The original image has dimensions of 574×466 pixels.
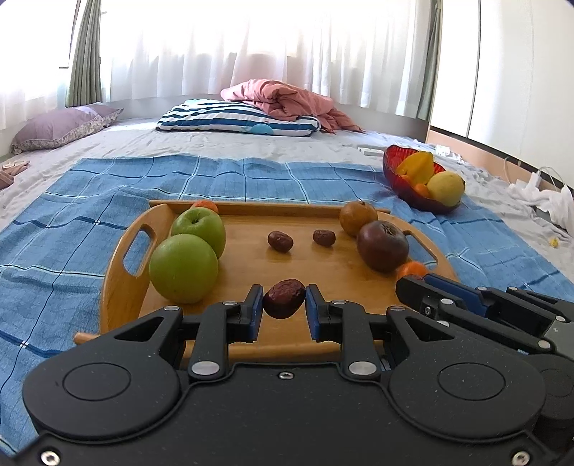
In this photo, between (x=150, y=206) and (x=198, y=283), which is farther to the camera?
(x=150, y=206)

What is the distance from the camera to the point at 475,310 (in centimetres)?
13.0

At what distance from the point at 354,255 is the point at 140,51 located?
1705mm

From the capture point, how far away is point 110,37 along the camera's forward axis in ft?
3.509

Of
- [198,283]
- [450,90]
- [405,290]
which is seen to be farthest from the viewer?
[450,90]

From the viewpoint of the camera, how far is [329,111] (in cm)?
146.4

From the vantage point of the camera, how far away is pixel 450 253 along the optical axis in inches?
13.44

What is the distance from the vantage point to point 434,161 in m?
1.011

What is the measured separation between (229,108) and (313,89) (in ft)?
2.339

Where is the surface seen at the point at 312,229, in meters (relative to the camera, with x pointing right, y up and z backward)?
(0.037, -0.005, -0.366)

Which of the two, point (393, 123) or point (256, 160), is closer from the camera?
point (256, 160)

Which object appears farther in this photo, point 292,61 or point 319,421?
point 292,61

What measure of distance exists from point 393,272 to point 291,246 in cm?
12.7

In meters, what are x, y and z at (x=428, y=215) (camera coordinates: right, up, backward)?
(0.277, 0.019, -0.467)

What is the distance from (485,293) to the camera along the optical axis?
0.132m

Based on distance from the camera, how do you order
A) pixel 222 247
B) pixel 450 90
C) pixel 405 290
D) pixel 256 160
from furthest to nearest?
pixel 450 90, pixel 256 160, pixel 222 247, pixel 405 290

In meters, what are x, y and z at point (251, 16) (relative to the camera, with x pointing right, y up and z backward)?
(-0.204, 1.246, -1.223)

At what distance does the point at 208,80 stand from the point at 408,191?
1.384 metres

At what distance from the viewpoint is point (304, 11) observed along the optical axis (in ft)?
4.124

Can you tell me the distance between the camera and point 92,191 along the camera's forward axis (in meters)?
0.393

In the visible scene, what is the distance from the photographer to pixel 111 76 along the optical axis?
3.961 ft

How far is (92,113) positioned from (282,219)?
1350 millimetres

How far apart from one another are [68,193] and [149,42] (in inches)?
54.55
